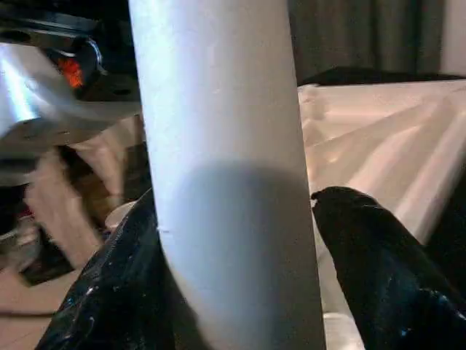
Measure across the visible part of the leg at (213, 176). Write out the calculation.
True size ≈ 4.1 cm
Edges: (152, 183), (305, 166)
Apparent size = √((305 - 152)² + (183 - 166)²) = 154 px
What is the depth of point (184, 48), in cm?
6.8
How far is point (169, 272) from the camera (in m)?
0.073
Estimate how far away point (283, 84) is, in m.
0.072
